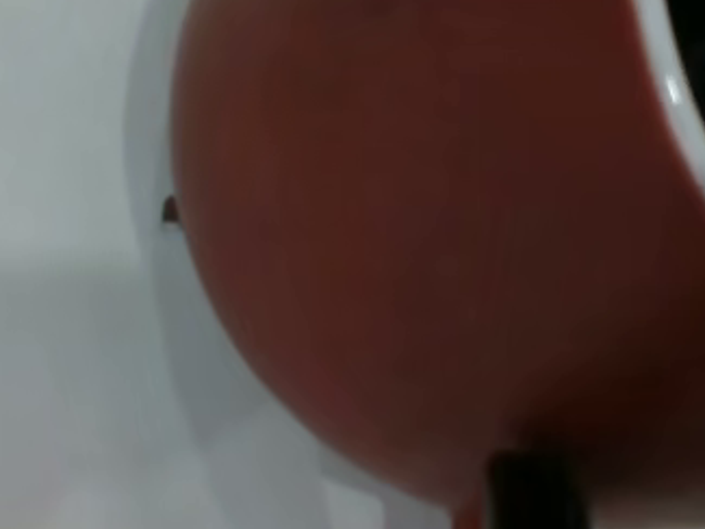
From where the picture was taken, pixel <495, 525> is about 111 millimeters away.
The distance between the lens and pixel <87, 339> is 166 millimeters.
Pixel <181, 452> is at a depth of 169 millimeters.
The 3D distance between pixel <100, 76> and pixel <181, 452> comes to 51 millimeters.
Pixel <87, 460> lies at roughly 163 millimeters from the camera.
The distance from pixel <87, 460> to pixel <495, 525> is 69 millimeters.
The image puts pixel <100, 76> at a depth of 175 millimeters.
